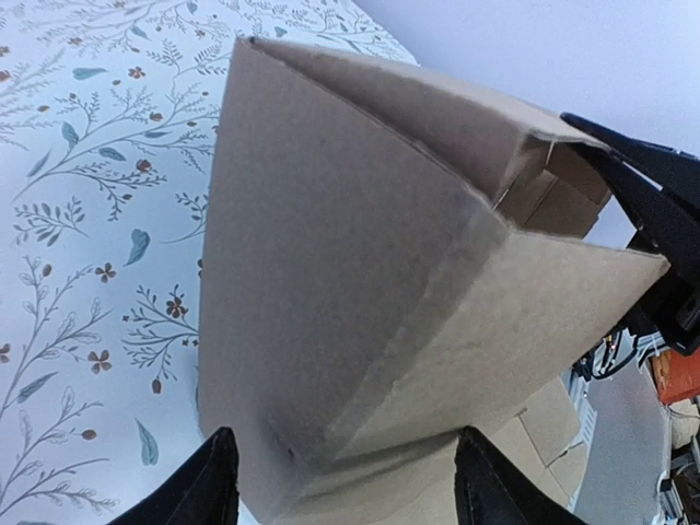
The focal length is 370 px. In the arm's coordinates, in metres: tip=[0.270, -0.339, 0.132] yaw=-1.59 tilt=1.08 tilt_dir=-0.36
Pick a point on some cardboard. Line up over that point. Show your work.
Cardboard: at (441, 311)
Where the gripper would land: (348, 450)
Gap right in the image ≈ -0.021 m (as if seen from straight overhead; perspective puts the point's pixel right of the landing spot)
Gap up in the image ≈ 0.016 m
Image right, in the arm's axes = (cos(yaw), sin(yaw)) = (cos(-1.59), sin(-1.59)) = (-0.019, -1.000)
Image up, in the arm's axes = (-sin(yaw), cos(yaw)) = (1.000, -0.019)
Move = gap right × image right + gap up × image up = -0.021 × (-0.019, -1.000) + 0.016 × (1.000, -0.019) = (0.016, 0.021) m
Goal = tip + move = (0.270, -0.339) + (0.016, 0.021) = (0.286, -0.318) m
Distance to move = √(0.016² + 0.021²) = 0.026 m
Lined up already (within 0.02 m)? 0.026 ≥ 0.02, so no
